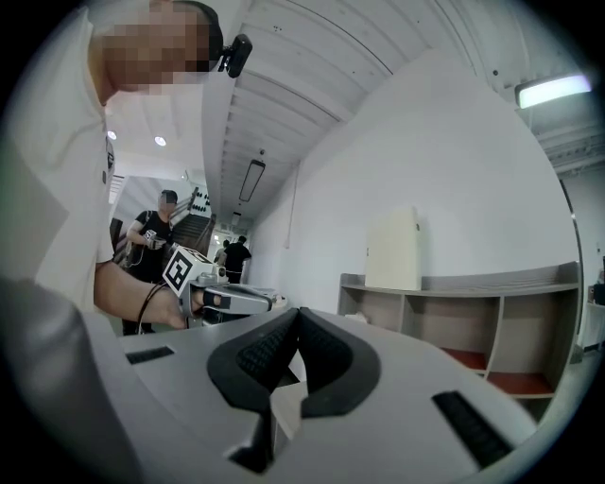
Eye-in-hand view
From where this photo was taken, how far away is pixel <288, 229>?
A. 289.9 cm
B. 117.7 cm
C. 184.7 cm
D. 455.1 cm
C.
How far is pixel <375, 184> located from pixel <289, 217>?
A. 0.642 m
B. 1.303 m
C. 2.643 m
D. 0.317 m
B.
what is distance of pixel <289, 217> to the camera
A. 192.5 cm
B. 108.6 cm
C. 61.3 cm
A.
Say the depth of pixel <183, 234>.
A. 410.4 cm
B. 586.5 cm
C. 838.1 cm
A.
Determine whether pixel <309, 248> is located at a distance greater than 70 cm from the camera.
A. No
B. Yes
B.
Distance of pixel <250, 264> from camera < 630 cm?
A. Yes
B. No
A.
